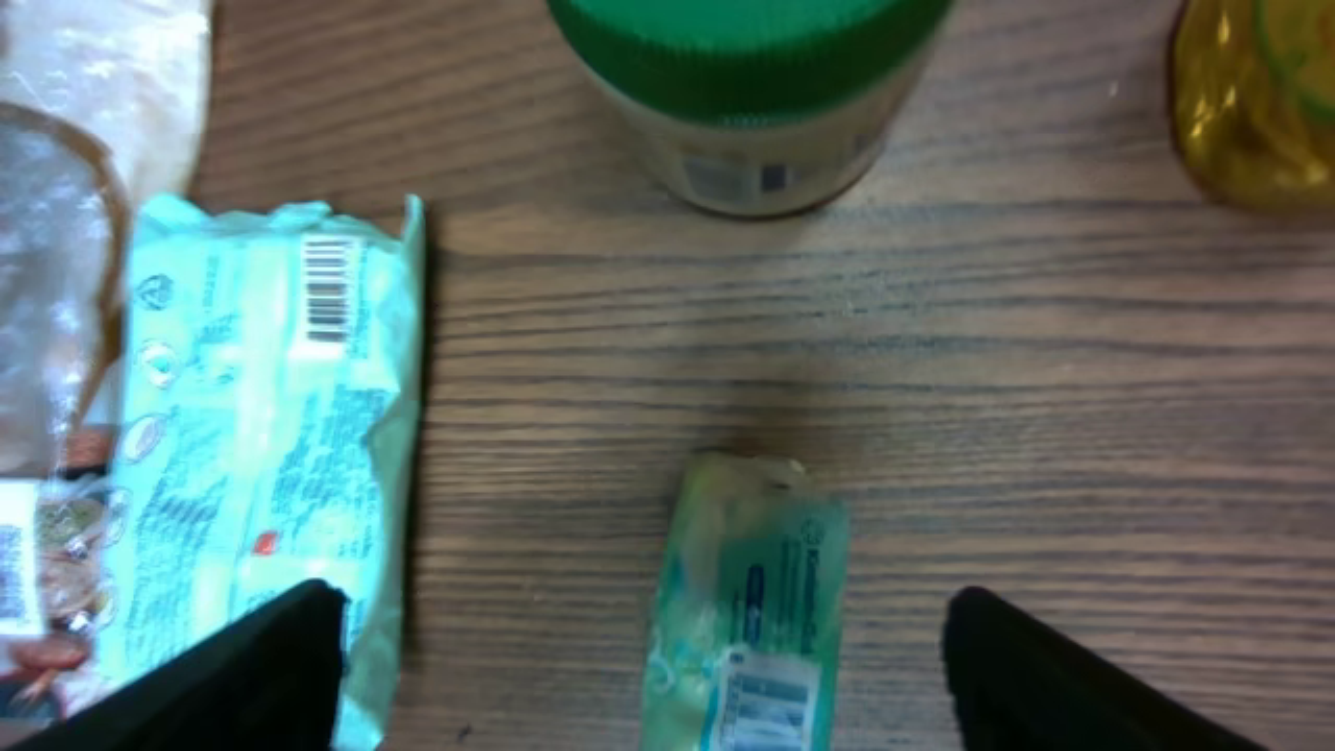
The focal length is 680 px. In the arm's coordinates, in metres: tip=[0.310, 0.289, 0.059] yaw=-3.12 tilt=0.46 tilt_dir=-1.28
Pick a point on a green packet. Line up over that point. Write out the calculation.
Green packet: at (747, 622)
Where the gripper would land: (676, 579)
Gap right in the picture ~ 0.012 m
Gap up in the picture ~ -0.005 m
Picture right, in the arm's axes = (cos(yaw), sin(yaw)) = (cos(-3.12), sin(-3.12)) = (-1.000, -0.022)
Picture up, in the arm's axes = (-sin(yaw), cos(yaw)) = (0.022, -1.000)
Move = gap right * picture right + gap up * picture up = 0.012 * (-1.000, -0.022) + (-0.005) * (0.022, -1.000) = (-0.012, 0.005) m
New position = tip + move = (0.310, 0.289) + (-0.012, 0.005) = (0.298, 0.294) m
Distance to move = sqrt((-0.012)**2 + 0.005**2) = 0.013 m
Already lined up (within 0.02 m)? 0.013 < 0.02, so yes
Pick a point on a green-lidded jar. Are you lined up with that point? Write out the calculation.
Green-lidded jar: at (758, 86)
Where the gripper would land: (676, 579)
Gap right in the picture ~ 0.013 m
Gap up in the picture ~ 0.073 m
Picture right, in the arm's axes = (cos(yaw), sin(yaw)) = (cos(-3.12), sin(-3.12)) = (-1.000, -0.022)
Picture up, in the arm's axes = (-sin(yaw), cos(yaw)) = (0.022, -1.000)
Move = gap right * picture right + gap up * picture up = 0.013 * (-1.000, -0.022) + 0.073 * (0.022, -1.000) = (-0.011, -0.073) m
New position = tip + move = (0.310, 0.289) + (-0.011, -0.073) = (0.299, 0.216) m
Distance to move = sqrt((-0.011)**2 + (-0.073)**2) = 0.074 m
Lined up (within 0.02 m)? 0.074 >= 0.02, so no
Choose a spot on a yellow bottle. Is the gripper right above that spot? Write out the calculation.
Yellow bottle: at (1254, 51)
Where the gripper would land: (676, 579)
Gap right in the picture ~ 0.103 m
Gap up in the picture ~ 0.096 m
Picture right, in the arm's axes = (cos(yaw), sin(yaw)) = (cos(-3.12), sin(-3.12)) = (-1.000, -0.022)
Picture up, in the arm's axes = (-sin(yaw), cos(yaw)) = (0.022, -1.000)
Move = gap right * picture right + gap up * picture up = 0.103 * (-1.000, -0.022) + 0.096 * (0.022, -1.000) = (-0.101, -0.098) m
New position = tip + move = (0.310, 0.289) + (-0.101, -0.098) = (0.209, 0.191) m
Distance to move = sqrt((-0.101)**2 + (-0.098)**2) = 0.141 m
Lined up (within 0.02 m)? 0.141 >= 0.02, so no
